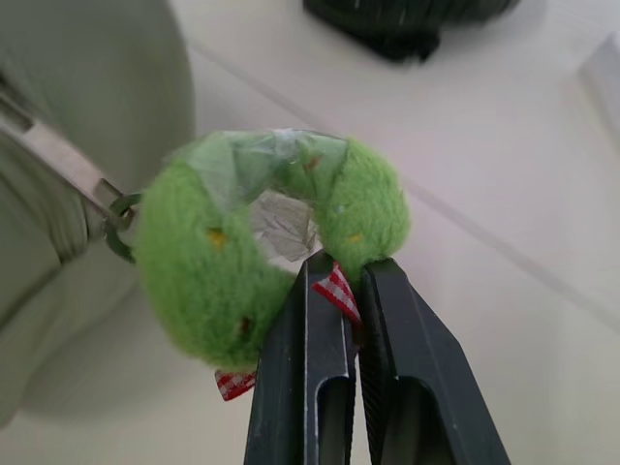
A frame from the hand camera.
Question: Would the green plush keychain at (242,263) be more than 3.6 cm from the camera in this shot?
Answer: yes

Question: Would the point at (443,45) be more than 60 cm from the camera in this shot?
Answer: no

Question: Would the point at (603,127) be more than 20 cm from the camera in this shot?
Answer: yes

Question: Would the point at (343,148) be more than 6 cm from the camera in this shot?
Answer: yes

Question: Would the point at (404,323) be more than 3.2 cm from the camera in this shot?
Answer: yes

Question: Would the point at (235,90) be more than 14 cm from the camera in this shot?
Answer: yes

